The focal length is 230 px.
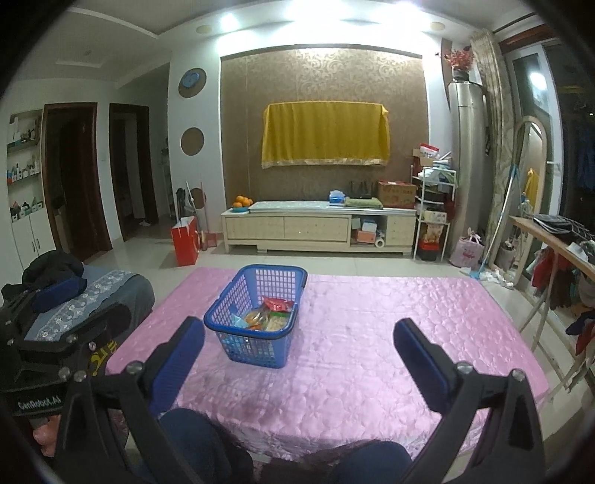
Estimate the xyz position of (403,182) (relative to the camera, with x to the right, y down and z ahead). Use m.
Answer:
(0.981, -0.659, 1.896)

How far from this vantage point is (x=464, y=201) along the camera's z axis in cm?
154.7

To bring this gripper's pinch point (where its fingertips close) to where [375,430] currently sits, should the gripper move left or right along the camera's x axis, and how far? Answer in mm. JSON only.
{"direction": "right", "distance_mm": 131}

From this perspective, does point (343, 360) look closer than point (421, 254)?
Yes

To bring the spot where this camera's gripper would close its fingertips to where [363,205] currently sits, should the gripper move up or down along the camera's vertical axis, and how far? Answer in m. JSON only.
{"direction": "up", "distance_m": 0.423}

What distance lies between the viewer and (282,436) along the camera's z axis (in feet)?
0.96

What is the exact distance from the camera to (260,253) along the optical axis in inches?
79.87

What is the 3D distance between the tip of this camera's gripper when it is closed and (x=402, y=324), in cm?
5.8

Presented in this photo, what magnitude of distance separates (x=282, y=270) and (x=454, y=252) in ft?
5.80

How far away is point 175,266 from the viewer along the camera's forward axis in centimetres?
184.0

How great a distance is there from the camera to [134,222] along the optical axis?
3.26 m

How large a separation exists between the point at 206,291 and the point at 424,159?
1924 mm

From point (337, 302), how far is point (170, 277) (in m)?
1.55

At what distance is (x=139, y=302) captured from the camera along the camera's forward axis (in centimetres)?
77.0

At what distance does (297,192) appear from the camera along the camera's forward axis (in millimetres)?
2140

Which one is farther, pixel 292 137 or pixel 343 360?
pixel 292 137

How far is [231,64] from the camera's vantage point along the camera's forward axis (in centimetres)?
164.8

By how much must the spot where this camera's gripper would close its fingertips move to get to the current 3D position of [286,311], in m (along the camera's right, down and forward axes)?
(-0.028, 0.103, 0.399)

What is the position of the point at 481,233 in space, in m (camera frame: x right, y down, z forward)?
(1.709, -0.183, 1.611)

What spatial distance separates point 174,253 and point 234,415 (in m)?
2.14

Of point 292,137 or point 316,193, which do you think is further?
point 316,193

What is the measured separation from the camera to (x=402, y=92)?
158.7 cm

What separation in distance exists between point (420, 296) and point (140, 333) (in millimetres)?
852

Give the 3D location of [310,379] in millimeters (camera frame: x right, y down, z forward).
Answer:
(24, 254, 408)

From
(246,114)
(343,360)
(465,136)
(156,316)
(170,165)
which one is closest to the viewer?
(343,360)

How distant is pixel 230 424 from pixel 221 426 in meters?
0.02

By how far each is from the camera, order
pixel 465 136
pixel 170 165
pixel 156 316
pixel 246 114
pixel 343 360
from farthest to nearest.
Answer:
pixel 170 165 > pixel 246 114 > pixel 465 136 > pixel 156 316 > pixel 343 360
